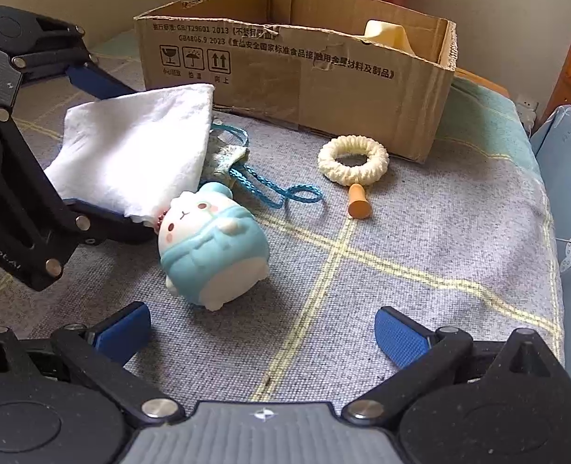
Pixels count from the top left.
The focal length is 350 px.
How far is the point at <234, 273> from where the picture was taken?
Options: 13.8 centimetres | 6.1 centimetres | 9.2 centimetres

13.8 centimetres

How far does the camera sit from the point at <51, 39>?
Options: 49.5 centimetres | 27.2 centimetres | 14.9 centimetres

14.9 centimetres

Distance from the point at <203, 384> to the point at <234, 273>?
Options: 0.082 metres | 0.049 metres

0.049 metres

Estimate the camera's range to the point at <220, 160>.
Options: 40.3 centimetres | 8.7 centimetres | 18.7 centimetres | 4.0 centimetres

18.7 centimetres

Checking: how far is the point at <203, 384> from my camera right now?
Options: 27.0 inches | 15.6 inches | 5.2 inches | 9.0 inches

5.2 inches

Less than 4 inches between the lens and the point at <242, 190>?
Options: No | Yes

No

